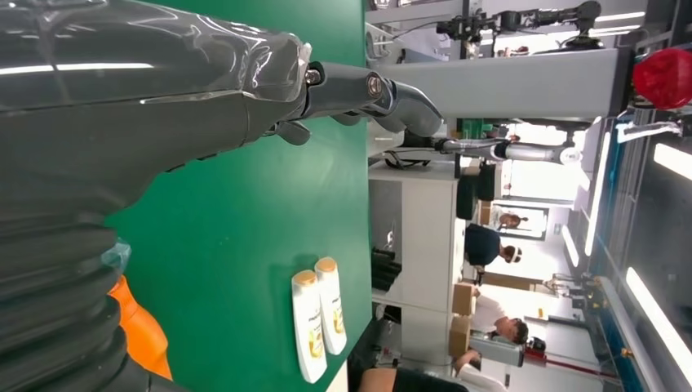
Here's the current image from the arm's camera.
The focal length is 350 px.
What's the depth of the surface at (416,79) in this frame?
4.1 ft
